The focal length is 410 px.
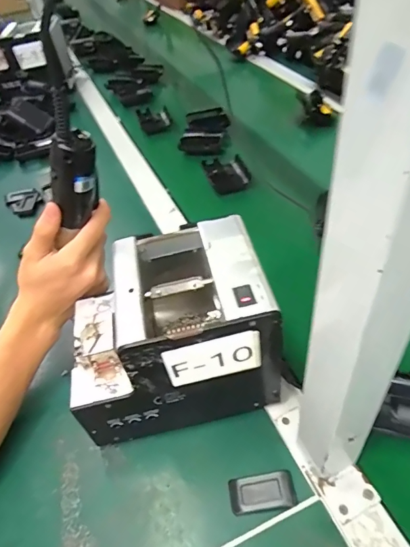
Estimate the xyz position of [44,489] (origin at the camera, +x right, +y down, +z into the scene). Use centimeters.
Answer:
(-14.5, 19.5, 37.0)

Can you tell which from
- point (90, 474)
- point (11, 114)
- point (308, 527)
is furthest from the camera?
point (11, 114)

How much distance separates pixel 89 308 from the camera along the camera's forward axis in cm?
41.2

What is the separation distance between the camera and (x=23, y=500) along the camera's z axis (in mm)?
366

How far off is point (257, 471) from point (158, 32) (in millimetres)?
1498

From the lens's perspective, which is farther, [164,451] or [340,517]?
[164,451]

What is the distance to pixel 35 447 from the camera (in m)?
0.40

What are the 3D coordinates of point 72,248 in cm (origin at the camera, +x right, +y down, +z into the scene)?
(-13.0, -2.5, 40.1)

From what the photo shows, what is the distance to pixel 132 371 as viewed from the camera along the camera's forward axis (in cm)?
31.5

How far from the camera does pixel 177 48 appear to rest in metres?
1.45

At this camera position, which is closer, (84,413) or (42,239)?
(84,413)

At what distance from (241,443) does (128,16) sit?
6.257 ft

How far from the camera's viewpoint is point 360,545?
320 mm

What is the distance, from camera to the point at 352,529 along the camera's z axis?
327 millimetres

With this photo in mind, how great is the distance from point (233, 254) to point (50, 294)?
0.19m

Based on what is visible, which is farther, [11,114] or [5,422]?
[11,114]

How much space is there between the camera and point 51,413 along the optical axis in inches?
16.89

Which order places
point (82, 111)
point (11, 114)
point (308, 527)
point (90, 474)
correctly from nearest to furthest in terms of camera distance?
1. point (308, 527)
2. point (90, 474)
3. point (11, 114)
4. point (82, 111)

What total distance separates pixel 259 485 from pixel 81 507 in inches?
6.18

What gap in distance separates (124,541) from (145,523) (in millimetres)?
21

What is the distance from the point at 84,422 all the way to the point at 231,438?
134mm

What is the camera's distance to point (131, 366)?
0.31 meters

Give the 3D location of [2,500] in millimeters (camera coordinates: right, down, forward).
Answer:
(-183, 205, 370)
